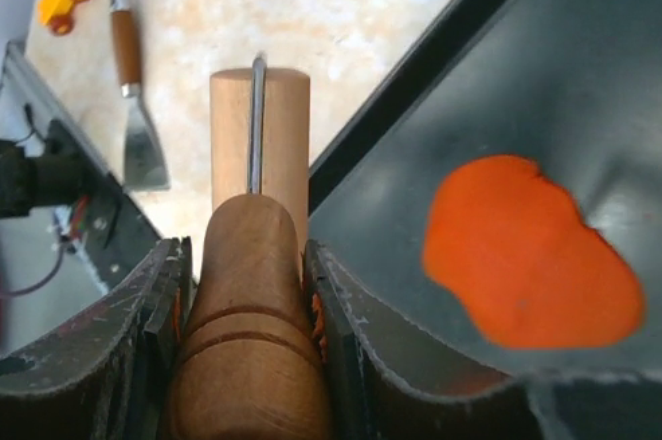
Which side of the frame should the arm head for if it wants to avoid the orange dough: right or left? left
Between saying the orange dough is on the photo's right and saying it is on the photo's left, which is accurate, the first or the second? the first
